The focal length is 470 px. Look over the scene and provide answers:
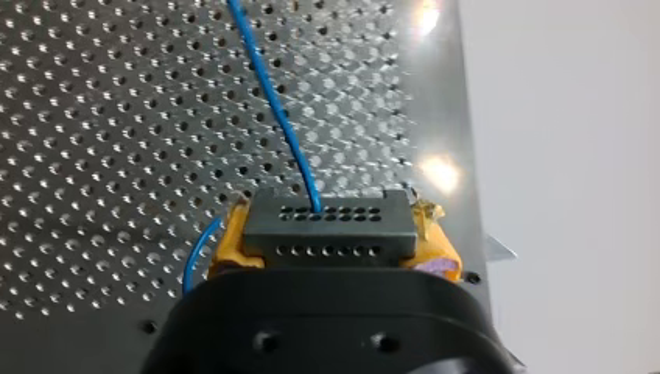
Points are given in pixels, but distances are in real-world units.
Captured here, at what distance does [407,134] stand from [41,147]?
0.985ft

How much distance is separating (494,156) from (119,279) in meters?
0.351

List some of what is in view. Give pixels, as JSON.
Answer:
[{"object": "dark connector", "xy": [327, 228]}]

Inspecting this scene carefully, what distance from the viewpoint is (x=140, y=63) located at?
0.380 metres

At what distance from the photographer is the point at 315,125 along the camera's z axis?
39.5cm

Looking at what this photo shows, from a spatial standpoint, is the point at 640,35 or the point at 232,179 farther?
the point at 640,35

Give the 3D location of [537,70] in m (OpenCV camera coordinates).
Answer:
(0.191, -0.120, 0.436)

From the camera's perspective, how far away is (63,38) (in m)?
0.374

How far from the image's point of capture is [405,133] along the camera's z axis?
40.2 centimetres

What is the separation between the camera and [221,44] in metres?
0.387

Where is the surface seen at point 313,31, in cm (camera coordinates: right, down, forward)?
(-1.5, -13.9, 38.9)

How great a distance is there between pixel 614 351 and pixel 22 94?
1.923 feet

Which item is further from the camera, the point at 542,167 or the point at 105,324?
the point at 542,167

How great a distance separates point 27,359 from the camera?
1.300ft

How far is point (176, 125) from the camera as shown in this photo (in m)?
0.387

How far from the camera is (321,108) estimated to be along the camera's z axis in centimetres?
39.3

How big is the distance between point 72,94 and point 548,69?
1.362 feet

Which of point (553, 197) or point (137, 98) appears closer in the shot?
point (137, 98)
